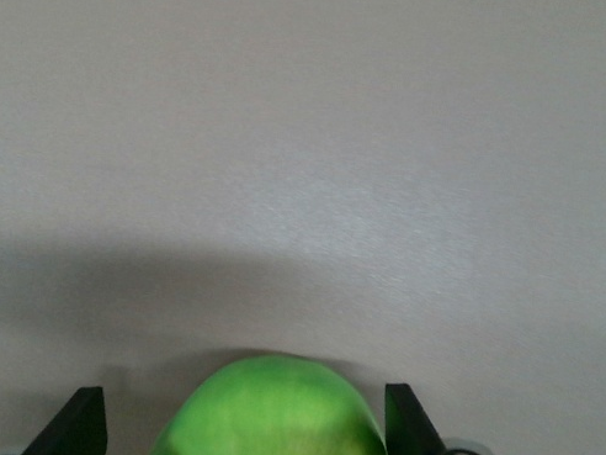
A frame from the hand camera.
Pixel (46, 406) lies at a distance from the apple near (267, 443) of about ten centimetres.
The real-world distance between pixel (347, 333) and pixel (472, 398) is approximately six centimetres.
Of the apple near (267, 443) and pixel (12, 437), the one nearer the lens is the apple near (267, 443).
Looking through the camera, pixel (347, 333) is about nineteen centimetres away.
